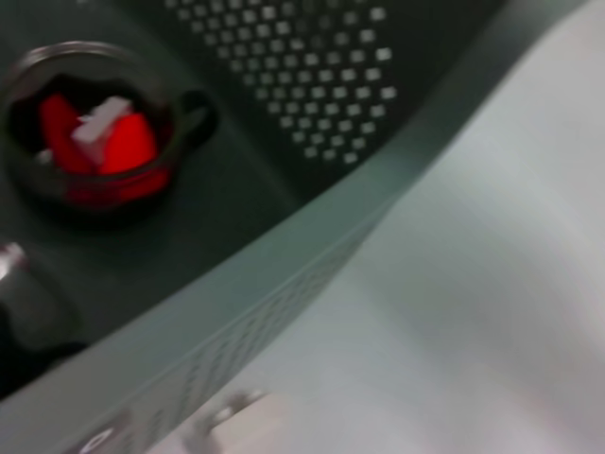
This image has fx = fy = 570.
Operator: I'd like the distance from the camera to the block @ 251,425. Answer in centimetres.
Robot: about 23 centimetres
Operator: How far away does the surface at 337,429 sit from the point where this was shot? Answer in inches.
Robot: about 10 inches
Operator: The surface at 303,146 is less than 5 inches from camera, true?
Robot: nope
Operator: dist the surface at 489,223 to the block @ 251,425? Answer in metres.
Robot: about 0.19 metres
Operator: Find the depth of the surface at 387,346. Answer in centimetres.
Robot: about 28 centimetres
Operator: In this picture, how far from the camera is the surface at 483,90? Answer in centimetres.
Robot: about 12 centimetres
